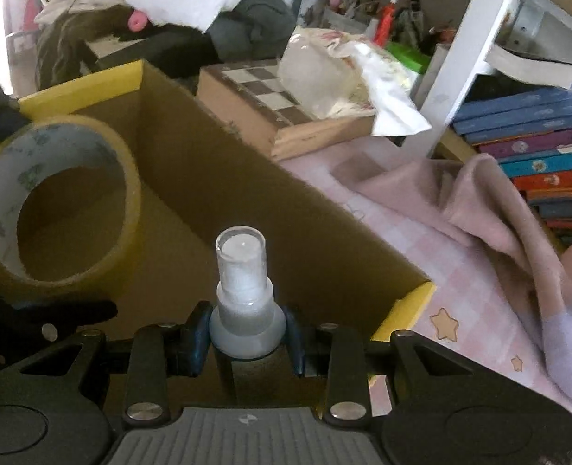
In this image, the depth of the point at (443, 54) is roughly 0.414 m.
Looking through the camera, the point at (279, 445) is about 0.049 m away.
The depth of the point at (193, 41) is 0.451 m.
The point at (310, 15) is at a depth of 0.632 m.
